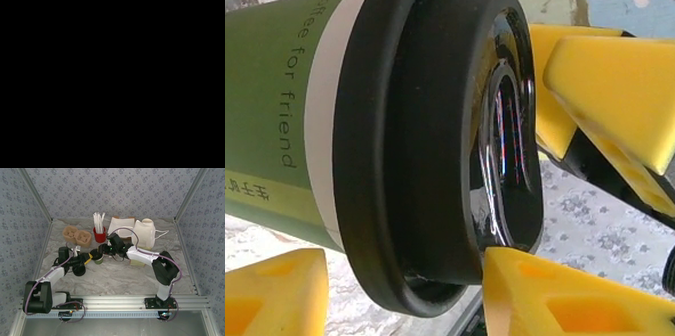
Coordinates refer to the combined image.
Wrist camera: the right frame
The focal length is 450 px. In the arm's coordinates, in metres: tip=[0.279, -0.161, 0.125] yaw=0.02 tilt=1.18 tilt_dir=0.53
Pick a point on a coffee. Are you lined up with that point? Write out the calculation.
Coffee: pixel (258, 126)
Where the gripper would land if lowered vertically: (404, 272)
Offset right in the picture ≈ -0.004 m
Offset up in the picture ≈ 0.030 m
Picture right, in the arm's axes = (cos(yaw), sin(yaw)) = (cos(0.02), sin(0.02)) = (1.000, 0.020)
Picture up, in the arm's axes = (-sin(yaw), cos(yaw)) = (-0.020, 1.000)
Move = offset right · picture right + offset up · picture up = -0.004 · (1.000, 0.020) + 0.030 · (-0.020, 1.000) = (-0.005, 0.030) m
Goal = tip + move = (0.279, -0.161) + (-0.005, 0.030) = (0.274, -0.131) m
Distance to move = √((-0.005)² + 0.030²) = 0.030 m
Lined up (within 0.02 m)? 0.030 ≥ 0.02, so no
